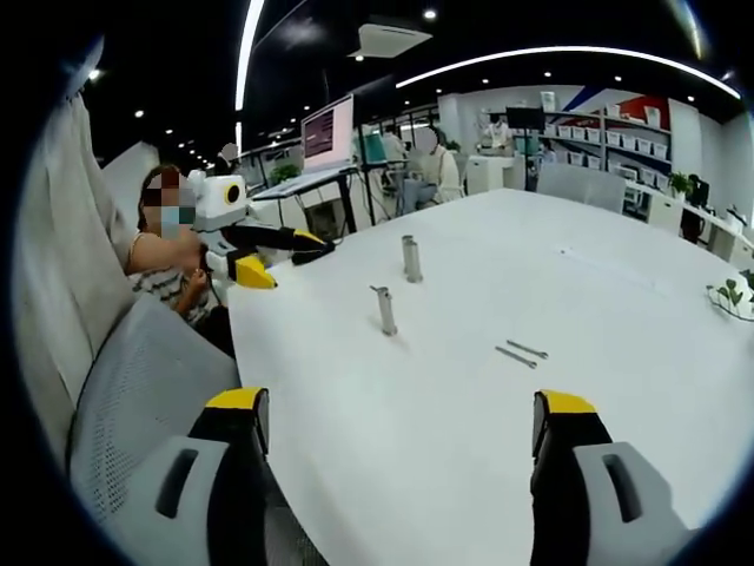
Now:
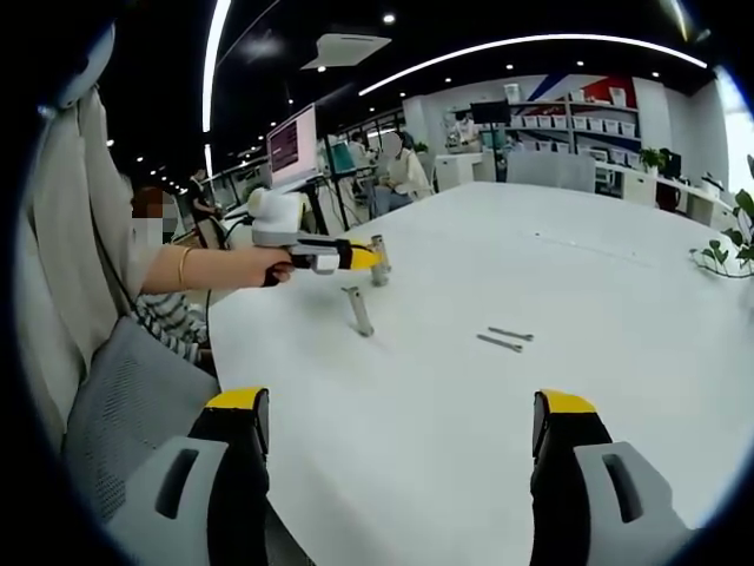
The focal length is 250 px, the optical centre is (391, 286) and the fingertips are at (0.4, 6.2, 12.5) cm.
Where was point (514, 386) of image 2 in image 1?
[524, 400]
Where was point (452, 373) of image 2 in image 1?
[469, 381]
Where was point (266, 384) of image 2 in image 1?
[271, 381]
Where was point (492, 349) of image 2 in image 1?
[508, 363]
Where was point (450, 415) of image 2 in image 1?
[462, 422]
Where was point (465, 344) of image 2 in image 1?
[483, 355]
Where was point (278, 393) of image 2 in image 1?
[299, 383]
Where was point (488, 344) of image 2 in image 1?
[504, 357]
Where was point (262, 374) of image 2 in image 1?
[284, 362]
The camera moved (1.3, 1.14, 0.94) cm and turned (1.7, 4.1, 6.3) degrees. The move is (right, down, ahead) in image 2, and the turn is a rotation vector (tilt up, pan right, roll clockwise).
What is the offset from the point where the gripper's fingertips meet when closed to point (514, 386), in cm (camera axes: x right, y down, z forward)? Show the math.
Same point in image 1: (524, 400)
Lens distortion: too large to triangulate
Depth by eye ≈ 19.2 cm
Right of the camera ≈ 11.0 cm
Down from the camera ≈ 9.0 cm
Offset = (right, down, depth) - fingertips = (11.0, 9.0, 19.2) - (0.4, 6.2, 12.5) = (10.6, 2.8, 6.7) cm
If I closed now, would that point be between the fingertips? no
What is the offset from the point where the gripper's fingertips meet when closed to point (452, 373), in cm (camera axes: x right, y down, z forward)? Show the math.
Same point in image 1: (469, 381)
Lens distortion: small
Without the rotation = (469, 381) rotated by (-1.7, -4.1, -6.3) degrees = (461, 379)
Shift in x = 461 - 452 = 9 px, too small to triangulate
Depth by eye ≈ 22.3 cm
Right of the camera ≈ 5.9 cm
Down from the camera ≈ 8.3 cm
Offset = (right, down, depth) - fingertips = (5.9, 8.3, 22.3) - (0.4, 6.2, 12.5) = (5.5, 2.1, 9.8) cm
If I closed now, would that point be between the fingertips? no
